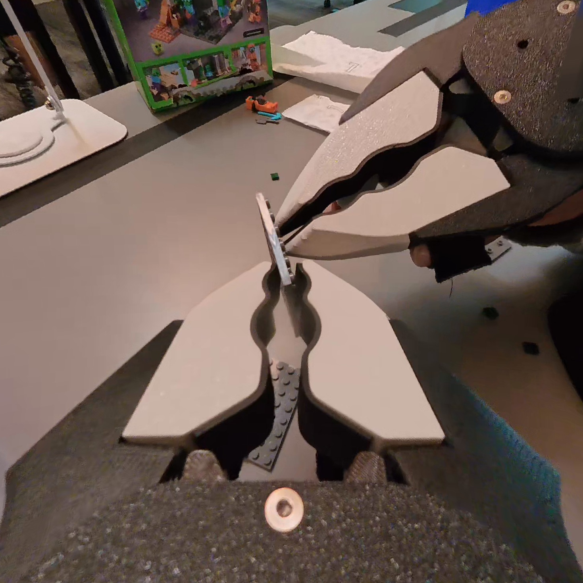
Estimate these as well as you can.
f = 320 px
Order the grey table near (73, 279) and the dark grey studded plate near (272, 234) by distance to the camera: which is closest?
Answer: the dark grey studded plate
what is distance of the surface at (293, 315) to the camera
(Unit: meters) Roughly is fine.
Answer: about 0.15 meters
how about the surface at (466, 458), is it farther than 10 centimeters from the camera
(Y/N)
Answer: N
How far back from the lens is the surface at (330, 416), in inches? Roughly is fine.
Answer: about 3 inches
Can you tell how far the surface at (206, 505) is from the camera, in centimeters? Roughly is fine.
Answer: about 5 centimeters
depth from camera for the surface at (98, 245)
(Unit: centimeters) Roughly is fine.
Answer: about 30 centimeters
